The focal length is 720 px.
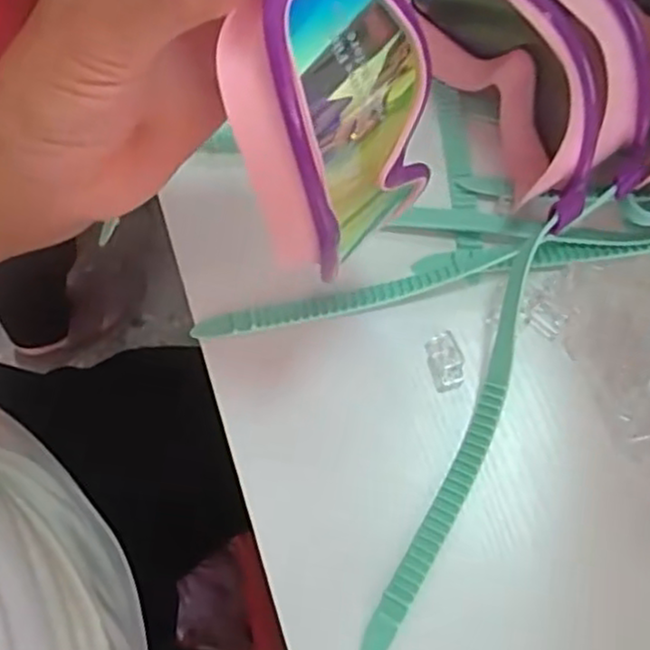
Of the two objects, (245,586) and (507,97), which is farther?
(245,586)

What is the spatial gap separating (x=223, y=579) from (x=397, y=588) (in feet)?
1.107

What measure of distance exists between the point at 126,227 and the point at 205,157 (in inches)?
33.16

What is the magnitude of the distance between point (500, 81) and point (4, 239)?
0.236 metres

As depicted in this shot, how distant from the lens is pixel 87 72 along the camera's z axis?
213 millimetres

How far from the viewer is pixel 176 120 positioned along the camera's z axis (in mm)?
266

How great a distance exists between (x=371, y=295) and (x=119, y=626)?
0.775 feet

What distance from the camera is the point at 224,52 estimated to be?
199mm

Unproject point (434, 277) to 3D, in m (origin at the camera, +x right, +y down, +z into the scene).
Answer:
(0.050, -0.022, 0.331)

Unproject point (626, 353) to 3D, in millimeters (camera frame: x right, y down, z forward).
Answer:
(132, 12, 314)

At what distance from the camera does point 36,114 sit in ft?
0.733

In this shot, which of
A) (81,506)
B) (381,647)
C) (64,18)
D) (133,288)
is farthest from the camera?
(133,288)

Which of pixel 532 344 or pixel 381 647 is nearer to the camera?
pixel 381 647

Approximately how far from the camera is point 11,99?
0.225 metres

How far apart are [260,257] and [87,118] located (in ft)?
0.443

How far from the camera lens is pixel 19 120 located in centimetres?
22.7

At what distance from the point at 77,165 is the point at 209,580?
43.0 centimetres

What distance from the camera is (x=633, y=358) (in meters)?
0.312

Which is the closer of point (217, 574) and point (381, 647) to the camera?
point (381, 647)

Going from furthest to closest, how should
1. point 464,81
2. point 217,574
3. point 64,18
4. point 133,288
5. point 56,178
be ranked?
1. point 133,288
2. point 217,574
3. point 464,81
4. point 56,178
5. point 64,18

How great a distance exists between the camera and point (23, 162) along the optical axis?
0.235m

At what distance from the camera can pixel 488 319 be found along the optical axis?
1.067 ft

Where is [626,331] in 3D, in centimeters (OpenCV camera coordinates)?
(13.4, 0.3, 31.8)
